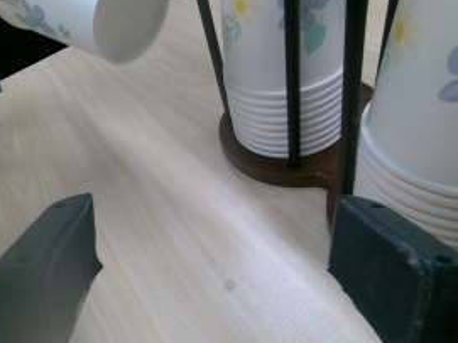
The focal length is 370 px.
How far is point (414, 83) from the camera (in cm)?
11.2
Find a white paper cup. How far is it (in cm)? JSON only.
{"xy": [107, 22], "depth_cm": 17.1}
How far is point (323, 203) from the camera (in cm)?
20.6
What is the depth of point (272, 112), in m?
0.20
